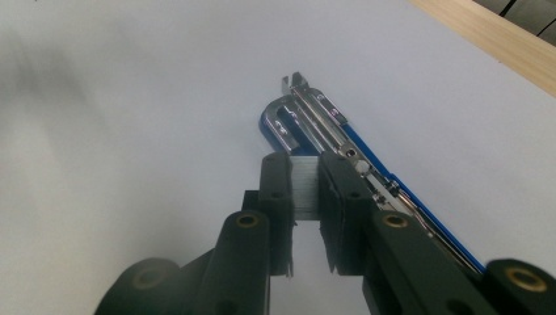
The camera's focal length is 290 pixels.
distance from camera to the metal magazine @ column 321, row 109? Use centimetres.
19.5 cm
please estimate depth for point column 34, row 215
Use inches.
7.6 in
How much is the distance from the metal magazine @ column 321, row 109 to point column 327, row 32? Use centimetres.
13.7 cm
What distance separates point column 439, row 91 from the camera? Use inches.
9.7 in
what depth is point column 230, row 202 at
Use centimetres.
19.6 cm
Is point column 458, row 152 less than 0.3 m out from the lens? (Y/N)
Y
